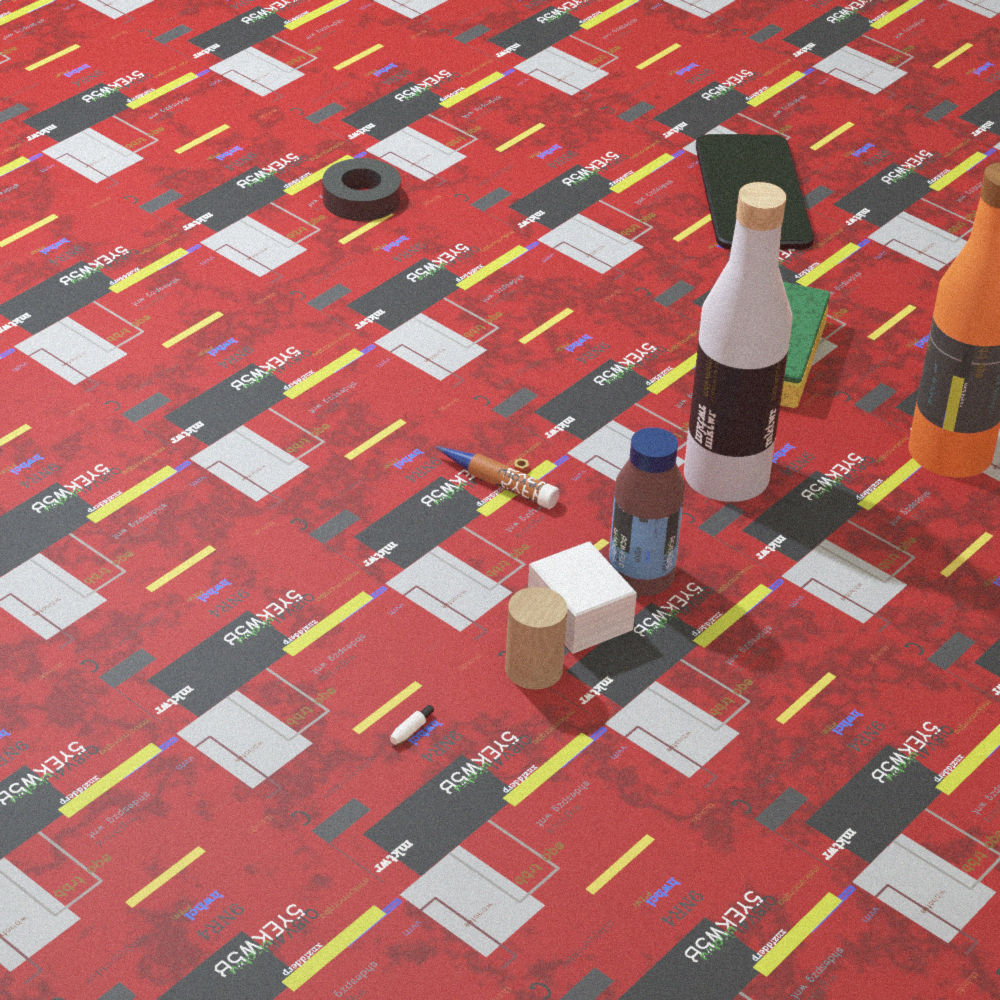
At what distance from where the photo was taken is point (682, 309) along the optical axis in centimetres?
181.5

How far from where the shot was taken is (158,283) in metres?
1.815

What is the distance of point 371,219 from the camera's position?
1889mm

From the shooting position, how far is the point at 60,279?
5.952 ft

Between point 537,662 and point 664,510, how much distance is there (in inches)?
5.13

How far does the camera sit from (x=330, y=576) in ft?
5.161

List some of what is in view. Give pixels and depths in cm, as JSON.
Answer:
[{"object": "phone", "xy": [745, 166], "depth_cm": 195.5}, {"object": "cylinder", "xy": [535, 637], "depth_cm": 147.1}]

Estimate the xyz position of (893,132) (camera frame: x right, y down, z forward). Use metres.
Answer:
(0.332, -0.310, 2.019)

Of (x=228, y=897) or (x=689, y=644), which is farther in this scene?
(x=689, y=644)

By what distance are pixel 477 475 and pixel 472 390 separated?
103 mm

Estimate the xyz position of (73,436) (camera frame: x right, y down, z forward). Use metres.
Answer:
(-0.298, -0.044, 1.673)

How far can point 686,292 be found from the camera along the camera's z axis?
1.832m

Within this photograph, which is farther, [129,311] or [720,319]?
[129,311]

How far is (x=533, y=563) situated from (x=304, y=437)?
0.757 ft

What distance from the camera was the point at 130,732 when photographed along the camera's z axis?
1.460 meters

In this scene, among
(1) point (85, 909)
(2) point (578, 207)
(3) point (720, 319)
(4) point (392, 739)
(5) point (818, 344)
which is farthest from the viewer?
(2) point (578, 207)

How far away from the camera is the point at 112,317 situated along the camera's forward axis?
178.0 cm

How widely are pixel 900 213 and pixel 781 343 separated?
0.403 metres
